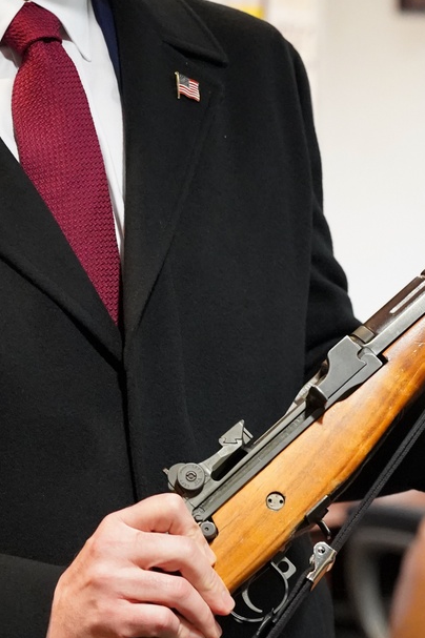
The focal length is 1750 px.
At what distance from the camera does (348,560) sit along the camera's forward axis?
4101mm

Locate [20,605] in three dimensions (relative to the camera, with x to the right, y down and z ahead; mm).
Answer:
(-140, 209, 1279)

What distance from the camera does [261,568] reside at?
1325 millimetres

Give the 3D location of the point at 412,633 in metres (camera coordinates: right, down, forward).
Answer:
(0.31, 0.49, 2.74)

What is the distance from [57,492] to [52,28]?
1.30 ft

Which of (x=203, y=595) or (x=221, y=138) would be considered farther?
(x=221, y=138)

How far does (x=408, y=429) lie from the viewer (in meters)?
1.49

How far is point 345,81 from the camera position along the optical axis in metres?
5.29

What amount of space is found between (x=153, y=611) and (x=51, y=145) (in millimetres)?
420

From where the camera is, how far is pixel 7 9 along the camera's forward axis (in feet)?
4.81

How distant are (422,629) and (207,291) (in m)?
1.42

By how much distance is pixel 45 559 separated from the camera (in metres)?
1.36

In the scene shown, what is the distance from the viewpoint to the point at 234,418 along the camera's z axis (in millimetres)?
1446

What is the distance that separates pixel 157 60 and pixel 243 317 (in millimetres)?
236

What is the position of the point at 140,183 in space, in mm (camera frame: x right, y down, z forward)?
(-59, -110, 1423)

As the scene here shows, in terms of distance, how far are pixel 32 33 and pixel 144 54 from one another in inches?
3.9

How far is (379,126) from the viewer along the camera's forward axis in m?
5.40

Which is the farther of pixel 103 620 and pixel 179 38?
pixel 179 38

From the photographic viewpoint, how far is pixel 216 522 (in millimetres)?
1317

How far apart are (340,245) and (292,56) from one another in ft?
12.1

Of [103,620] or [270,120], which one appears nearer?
[103,620]
